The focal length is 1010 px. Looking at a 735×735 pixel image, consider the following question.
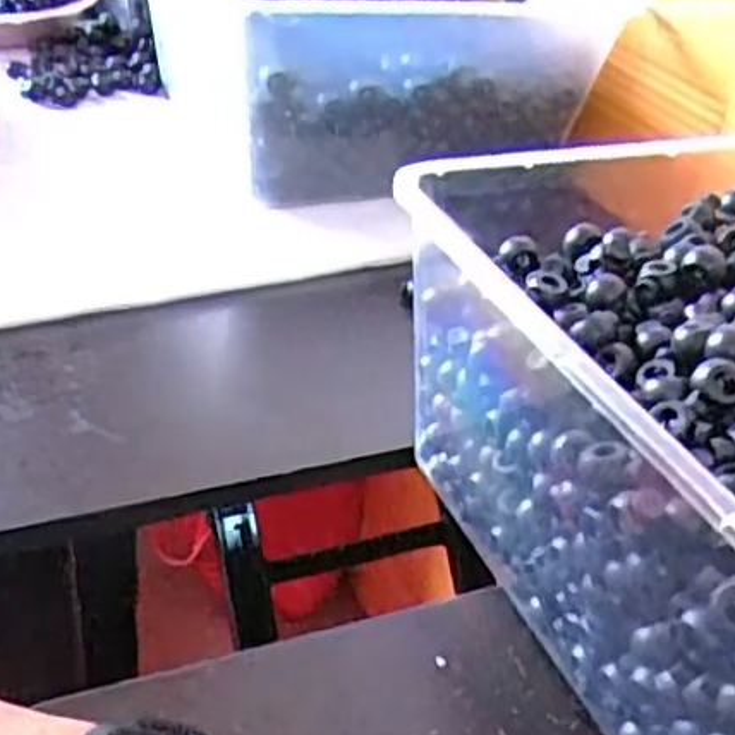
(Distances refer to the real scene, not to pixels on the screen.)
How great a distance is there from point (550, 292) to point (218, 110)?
1.455 ft

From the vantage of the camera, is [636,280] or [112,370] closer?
[636,280]

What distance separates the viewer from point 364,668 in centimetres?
39.0

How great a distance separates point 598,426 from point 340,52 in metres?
0.388

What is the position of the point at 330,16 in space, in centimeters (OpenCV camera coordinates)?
(-2.3, -21.6, 62.4)

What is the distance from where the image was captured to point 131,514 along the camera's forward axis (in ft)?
1.499

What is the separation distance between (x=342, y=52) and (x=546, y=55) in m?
0.159

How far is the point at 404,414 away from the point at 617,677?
0.186 metres

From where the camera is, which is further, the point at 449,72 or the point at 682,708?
the point at 449,72

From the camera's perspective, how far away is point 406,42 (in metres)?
0.675

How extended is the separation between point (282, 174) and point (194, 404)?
8.97 inches

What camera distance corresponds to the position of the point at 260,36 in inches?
24.42

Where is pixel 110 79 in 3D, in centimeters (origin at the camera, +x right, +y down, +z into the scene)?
(-21.9, -24.5, 85.2)

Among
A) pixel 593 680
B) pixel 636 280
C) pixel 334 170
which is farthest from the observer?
pixel 334 170

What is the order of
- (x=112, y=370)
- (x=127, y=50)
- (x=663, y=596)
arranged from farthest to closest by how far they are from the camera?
(x=127, y=50), (x=112, y=370), (x=663, y=596)

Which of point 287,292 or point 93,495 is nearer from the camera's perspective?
point 93,495

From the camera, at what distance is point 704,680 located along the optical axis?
0.312m

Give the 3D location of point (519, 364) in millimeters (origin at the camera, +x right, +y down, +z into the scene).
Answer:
(58, -1, 390)

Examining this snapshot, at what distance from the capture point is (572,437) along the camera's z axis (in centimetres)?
35.7

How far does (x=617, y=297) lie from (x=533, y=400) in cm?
7.1

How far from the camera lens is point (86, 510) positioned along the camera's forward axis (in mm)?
454

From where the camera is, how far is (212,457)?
19.53 inches

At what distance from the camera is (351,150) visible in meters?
0.716
